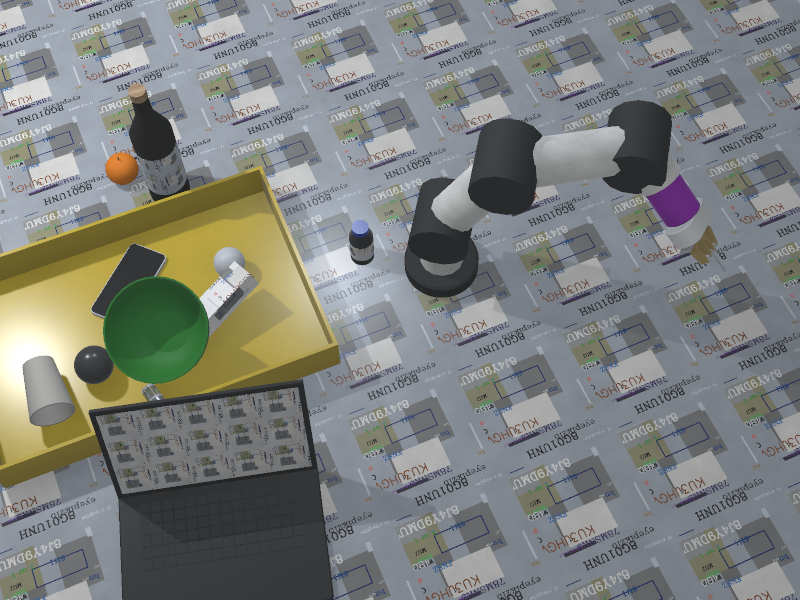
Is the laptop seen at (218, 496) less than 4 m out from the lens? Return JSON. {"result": true}
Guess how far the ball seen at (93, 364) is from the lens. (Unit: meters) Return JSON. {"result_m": 1.96}
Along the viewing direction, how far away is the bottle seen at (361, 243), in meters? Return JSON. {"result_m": 2.06}
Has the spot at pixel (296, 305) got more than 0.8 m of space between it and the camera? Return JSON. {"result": true}
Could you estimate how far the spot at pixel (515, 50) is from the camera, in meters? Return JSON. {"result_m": 2.35}
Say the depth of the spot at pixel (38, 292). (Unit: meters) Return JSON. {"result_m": 2.10}
